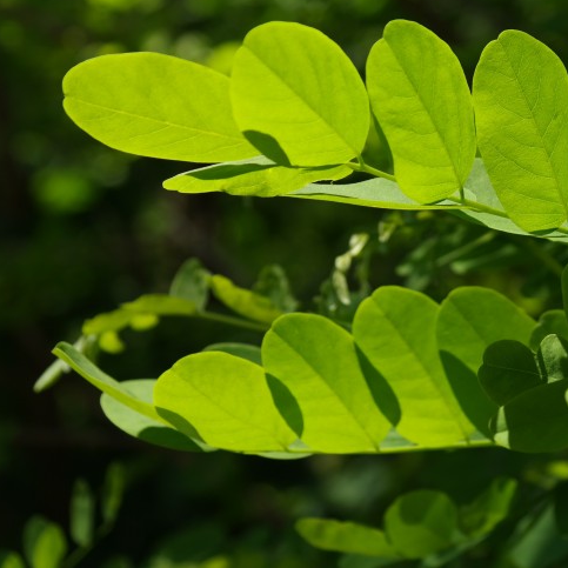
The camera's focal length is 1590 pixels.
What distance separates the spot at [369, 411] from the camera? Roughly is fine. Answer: About 32 cm from the camera.
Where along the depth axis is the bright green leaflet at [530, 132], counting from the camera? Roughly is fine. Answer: Its depth is about 30 cm.
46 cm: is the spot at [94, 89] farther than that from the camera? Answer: no
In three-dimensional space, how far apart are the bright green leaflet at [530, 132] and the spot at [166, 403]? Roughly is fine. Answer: Best guess: 9 cm.
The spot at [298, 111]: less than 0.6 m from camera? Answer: yes
